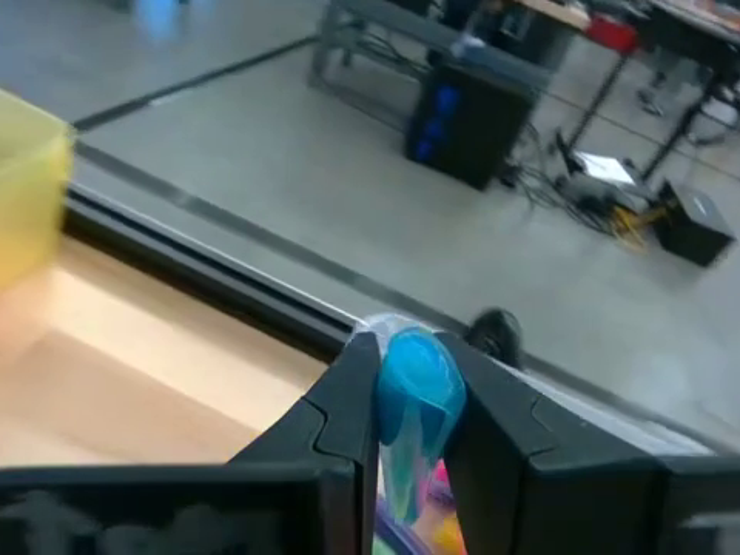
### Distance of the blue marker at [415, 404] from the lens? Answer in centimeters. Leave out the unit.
8.4

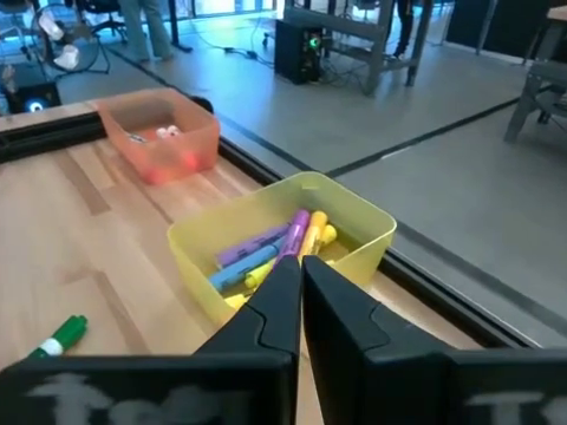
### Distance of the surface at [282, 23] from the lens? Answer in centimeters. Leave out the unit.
327.7

